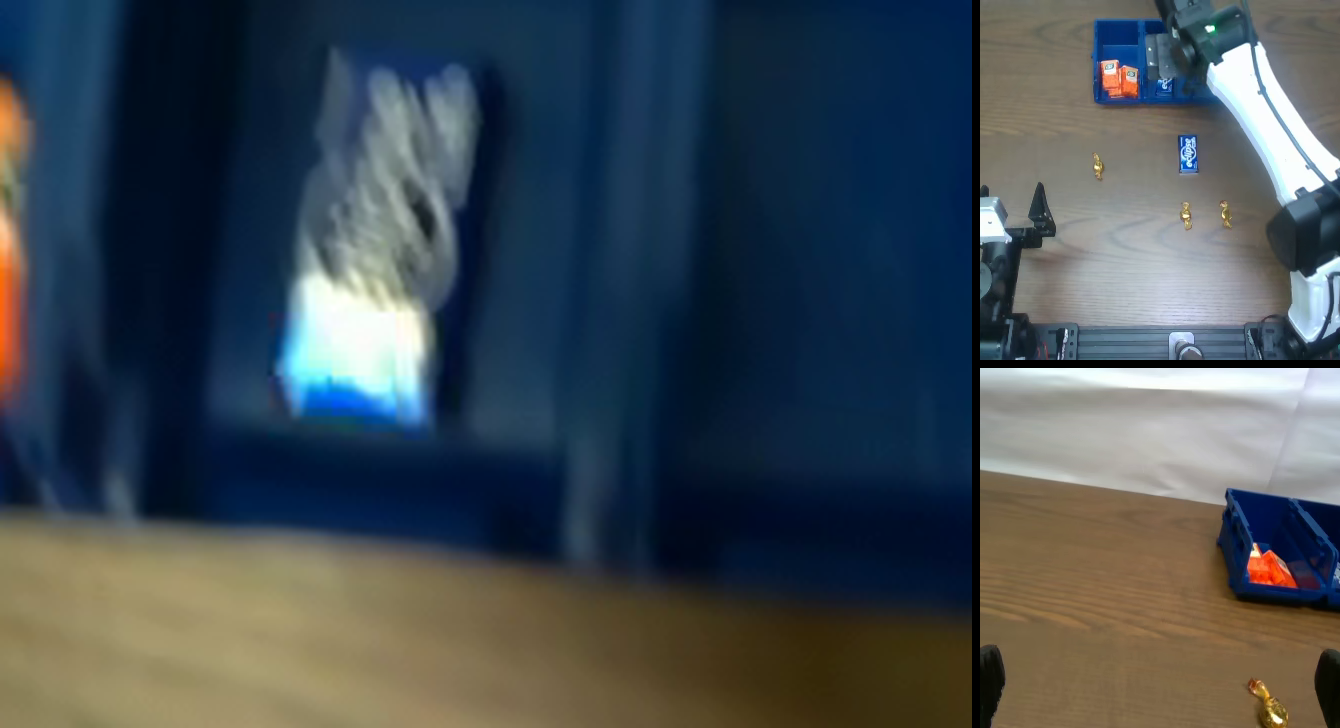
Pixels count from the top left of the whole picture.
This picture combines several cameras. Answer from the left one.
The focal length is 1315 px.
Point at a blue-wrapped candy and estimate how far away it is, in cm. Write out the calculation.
Pixel: (373, 238)
Endpoints: (353, 414), (402, 78)
Apparent size = √((402 − 353)² + (414 − 78)²) = 340 px
Real size ≈ 7.3 cm
Distance = focal length × real size ÷ apparent size = 1315 × 7.3 ÷ 340 = 28.2 cm
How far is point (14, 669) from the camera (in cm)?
29.4
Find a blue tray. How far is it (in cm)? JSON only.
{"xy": [925, 198], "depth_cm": 29.6}
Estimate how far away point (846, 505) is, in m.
0.290
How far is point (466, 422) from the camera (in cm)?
29.5
